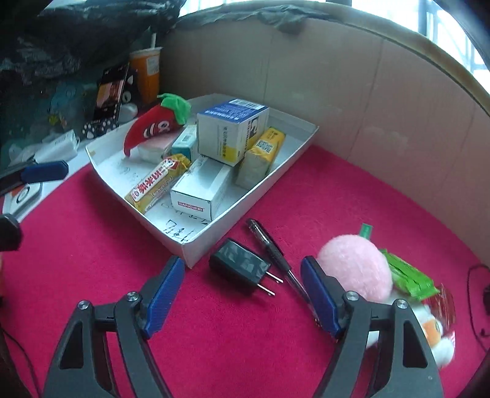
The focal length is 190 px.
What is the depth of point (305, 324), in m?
0.121
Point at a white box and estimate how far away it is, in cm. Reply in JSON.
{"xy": [230, 127], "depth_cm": 16.7}
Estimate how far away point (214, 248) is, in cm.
16.5
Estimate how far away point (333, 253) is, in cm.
12.7
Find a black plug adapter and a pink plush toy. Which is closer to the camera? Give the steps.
Black plug adapter: at (233, 261), depth ≈ 13.7 cm
Pink plush toy: at (351, 259), depth ≈ 11.0 cm
Depths: 11.0 < 13.7
Closer to the camera: pink plush toy
